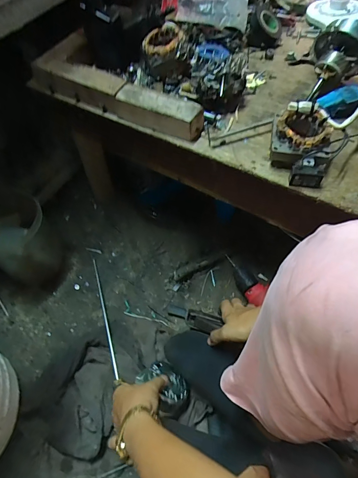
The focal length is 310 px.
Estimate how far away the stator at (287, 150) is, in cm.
40.5
